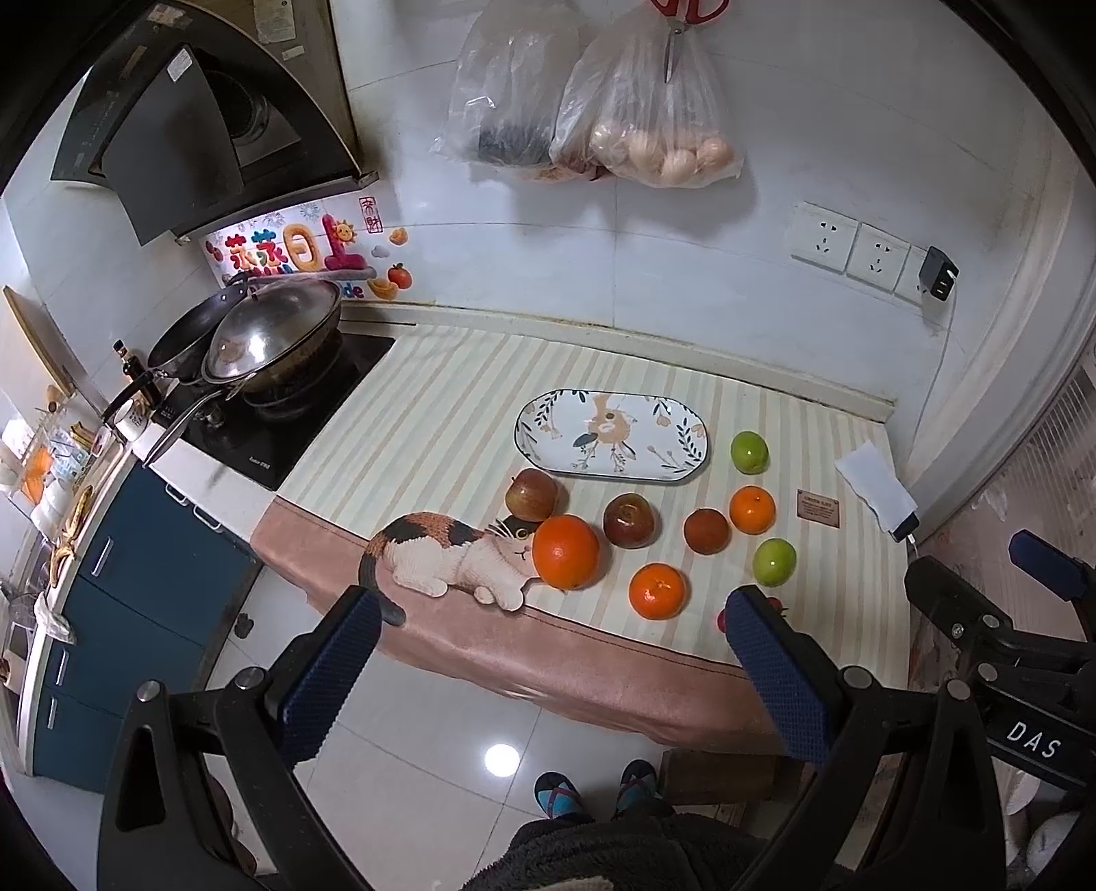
<question>Which is the more compact object in reality, the patterned oval plate @ (568, 431) or the large orange @ (565, 543)?
a: the large orange b: the patterned oval plate</question>
<answer>a</answer>
<question>Toward the patterned oval plate @ (568, 431), does the smaller dark orange @ (656, 592) need to move up or down in the image?
a: up b: down</question>
<answer>a</answer>
<question>hey, quick one: if someone slid the patterned oval plate @ (568, 431) over to the smaller dark orange @ (656, 592), would it be getting closer to the camera or farther from it?
a: closer b: farther</question>
<answer>a</answer>
<question>How must the smaller dark orange @ (656, 592) translate in the camera frame (left/right, up/down, forward/back) to arrive where the large orange @ (565, 543) is?
a: 3.9 in to the right / 2.1 in down / 1.0 in forward b: 3.9 in to the right / 2.1 in up / 1.0 in forward c: 3.9 in to the left / 2.1 in down / 1.0 in forward d: 3.9 in to the left / 2.1 in up / 1.0 in forward</question>
<answer>d</answer>
